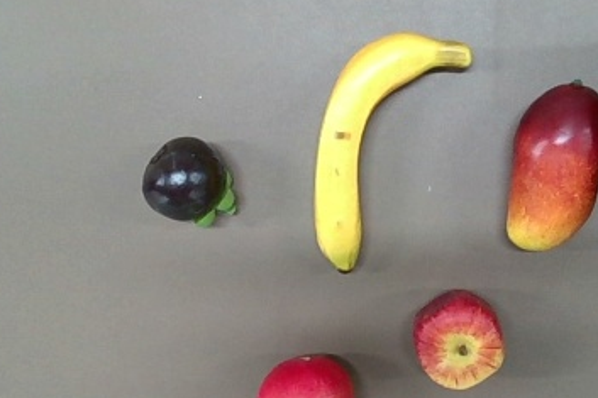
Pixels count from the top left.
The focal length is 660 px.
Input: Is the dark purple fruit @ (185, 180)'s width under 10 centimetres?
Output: yes
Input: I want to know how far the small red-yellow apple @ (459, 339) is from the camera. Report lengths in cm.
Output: 46.5 centimetres
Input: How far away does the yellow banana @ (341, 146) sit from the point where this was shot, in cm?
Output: 46.9 centimetres
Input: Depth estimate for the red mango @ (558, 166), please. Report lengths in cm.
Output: 44.0 centimetres
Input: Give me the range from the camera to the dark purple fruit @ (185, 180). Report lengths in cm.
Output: 46.7 centimetres
